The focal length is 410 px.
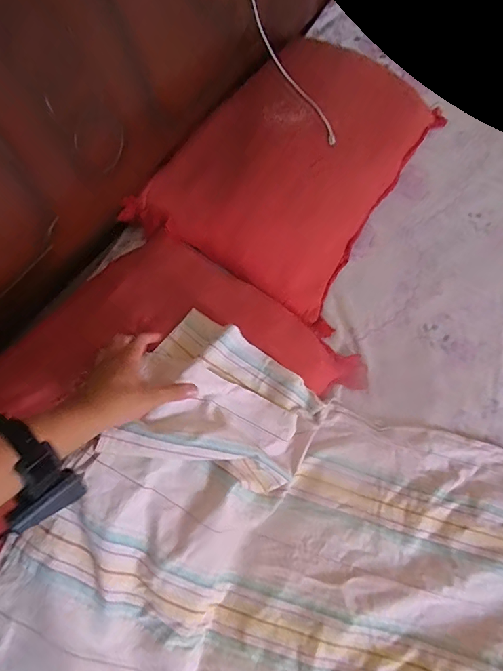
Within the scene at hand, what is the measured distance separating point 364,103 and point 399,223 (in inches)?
9.49

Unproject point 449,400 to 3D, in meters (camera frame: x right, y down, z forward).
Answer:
(0.343, 0.113, 0.706)

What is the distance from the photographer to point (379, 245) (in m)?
0.812

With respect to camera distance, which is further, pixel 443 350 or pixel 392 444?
pixel 443 350

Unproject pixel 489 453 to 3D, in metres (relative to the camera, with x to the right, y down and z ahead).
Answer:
(0.394, 0.196, 0.674)

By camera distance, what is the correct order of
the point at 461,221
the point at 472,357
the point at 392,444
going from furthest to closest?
the point at 461,221 > the point at 472,357 > the point at 392,444

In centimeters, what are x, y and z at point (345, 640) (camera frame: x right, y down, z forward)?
(12.8, 41.6, 55.7)

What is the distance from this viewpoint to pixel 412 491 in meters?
0.639

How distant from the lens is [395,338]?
0.752 m

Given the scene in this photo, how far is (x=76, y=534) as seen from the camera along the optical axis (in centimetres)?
48.3

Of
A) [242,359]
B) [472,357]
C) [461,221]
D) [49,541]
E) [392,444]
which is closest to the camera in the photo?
[49,541]

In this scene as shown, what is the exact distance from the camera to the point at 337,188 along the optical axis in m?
0.764

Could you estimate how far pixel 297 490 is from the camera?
62.7cm

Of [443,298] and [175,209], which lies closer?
[175,209]

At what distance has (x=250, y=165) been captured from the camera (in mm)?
718

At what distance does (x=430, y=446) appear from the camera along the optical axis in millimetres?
660

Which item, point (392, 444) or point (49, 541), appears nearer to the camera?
point (49, 541)

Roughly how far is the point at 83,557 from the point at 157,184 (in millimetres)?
581

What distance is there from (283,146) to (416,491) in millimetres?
620

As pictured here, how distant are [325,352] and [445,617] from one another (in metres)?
0.418

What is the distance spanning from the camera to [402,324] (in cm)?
76.3

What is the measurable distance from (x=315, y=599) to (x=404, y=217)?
0.706 meters

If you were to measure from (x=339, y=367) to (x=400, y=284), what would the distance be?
0.225 metres
